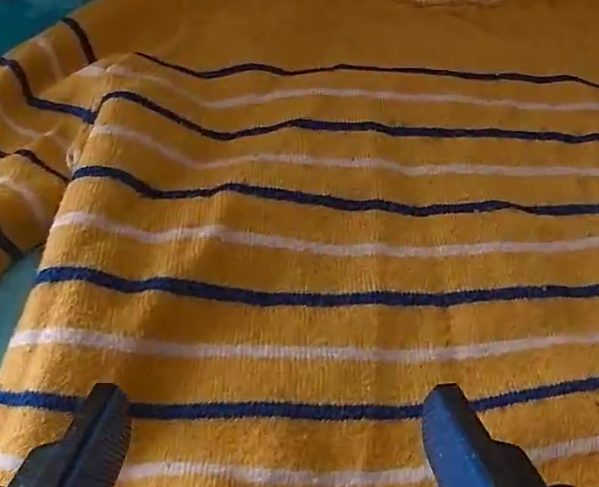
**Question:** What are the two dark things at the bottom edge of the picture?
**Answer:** They are the fingers of a gripper.

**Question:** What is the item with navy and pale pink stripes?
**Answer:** It is a mustard-yellow knitted sweater.

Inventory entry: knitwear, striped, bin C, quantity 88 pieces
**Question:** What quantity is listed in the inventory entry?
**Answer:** 88 pieces

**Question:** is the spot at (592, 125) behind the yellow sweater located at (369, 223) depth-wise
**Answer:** Yes

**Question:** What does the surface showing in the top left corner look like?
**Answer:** A teal-blue surface

